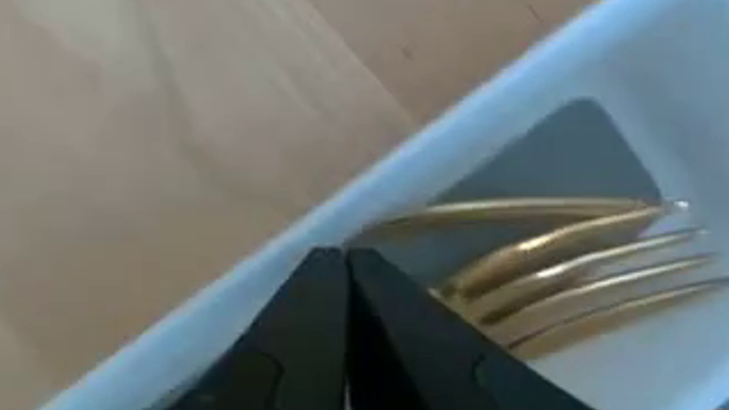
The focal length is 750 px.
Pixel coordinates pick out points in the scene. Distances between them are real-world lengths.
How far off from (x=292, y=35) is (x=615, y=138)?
0.238 ft

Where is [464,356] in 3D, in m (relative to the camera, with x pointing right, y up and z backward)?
(0.009, -0.014, -0.074)

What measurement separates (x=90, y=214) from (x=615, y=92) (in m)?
0.113

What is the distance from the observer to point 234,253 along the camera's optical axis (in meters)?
0.159

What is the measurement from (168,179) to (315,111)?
0.035 metres

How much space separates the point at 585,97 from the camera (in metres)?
0.161

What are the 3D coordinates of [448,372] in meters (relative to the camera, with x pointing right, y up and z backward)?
(0.007, -0.015, -0.071)

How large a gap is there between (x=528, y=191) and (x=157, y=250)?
8.0cm

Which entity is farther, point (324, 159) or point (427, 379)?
point (324, 159)

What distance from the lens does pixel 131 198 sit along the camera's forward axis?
6.14 inches

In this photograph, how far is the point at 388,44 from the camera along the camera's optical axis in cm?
16.4

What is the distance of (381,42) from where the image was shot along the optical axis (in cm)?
16.4

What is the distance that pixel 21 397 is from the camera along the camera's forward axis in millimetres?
153

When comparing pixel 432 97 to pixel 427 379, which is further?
pixel 432 97

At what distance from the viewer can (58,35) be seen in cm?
15.3

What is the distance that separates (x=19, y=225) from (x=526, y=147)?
0.108 metres

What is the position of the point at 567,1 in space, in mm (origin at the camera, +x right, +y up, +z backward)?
(45, 46, -170)

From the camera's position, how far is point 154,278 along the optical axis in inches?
6.18

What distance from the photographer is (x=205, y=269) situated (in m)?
0.158

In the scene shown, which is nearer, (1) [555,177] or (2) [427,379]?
(2) [427,379]

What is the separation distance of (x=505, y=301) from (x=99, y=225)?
85 mm
